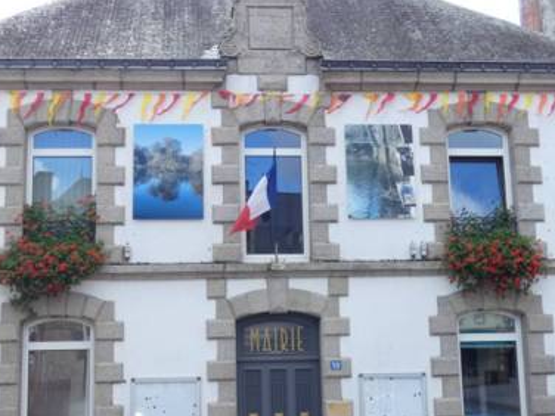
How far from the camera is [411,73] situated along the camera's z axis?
36.2 feet

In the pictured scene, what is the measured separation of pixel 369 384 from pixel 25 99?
5.77 meters

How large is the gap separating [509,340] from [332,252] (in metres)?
2.65

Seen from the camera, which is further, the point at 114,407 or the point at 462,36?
the point at 462,36

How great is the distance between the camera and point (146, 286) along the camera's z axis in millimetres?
10169

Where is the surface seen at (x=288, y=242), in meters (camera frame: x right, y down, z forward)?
(0.15, 0.46, 10.72)

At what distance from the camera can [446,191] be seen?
1087 cm

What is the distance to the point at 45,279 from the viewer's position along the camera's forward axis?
9.71 meters

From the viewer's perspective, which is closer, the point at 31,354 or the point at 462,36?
the point at 31,354

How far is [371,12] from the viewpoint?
12.8m

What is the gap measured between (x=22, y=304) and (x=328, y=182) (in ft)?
13.7

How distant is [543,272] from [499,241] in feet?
2.55

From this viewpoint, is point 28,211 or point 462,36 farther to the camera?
point 462,36

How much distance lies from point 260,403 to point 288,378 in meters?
0.48

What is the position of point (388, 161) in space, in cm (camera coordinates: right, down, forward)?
(149, -62, 1090)

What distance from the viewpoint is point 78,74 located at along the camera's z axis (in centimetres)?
1056

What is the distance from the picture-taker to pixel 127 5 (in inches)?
493

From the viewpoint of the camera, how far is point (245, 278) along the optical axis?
33.9 feet

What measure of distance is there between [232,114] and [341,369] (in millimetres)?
3615

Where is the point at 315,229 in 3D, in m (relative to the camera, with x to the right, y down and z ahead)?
(0.49, 0.28, 10.56)

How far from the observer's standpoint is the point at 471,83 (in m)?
11.2
